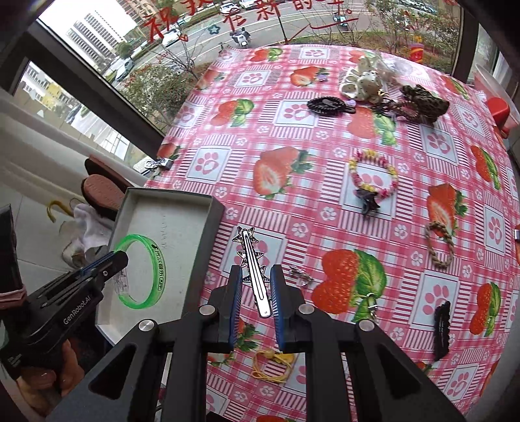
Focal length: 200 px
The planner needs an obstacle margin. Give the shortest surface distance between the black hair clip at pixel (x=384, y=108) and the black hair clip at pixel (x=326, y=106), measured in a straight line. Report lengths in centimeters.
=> About 3.1 cm.
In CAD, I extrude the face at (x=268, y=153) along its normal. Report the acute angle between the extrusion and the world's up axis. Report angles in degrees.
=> About 0 deg.
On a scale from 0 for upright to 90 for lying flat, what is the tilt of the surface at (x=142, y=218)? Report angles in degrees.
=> About 88 deg.
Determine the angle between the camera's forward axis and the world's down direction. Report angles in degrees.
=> About 26 deg.
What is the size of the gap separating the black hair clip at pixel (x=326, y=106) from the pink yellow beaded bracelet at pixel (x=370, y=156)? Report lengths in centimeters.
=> About 8.2 cm.
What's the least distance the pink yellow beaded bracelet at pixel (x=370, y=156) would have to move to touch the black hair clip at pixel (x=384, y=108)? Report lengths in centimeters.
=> About 8.5 cm.
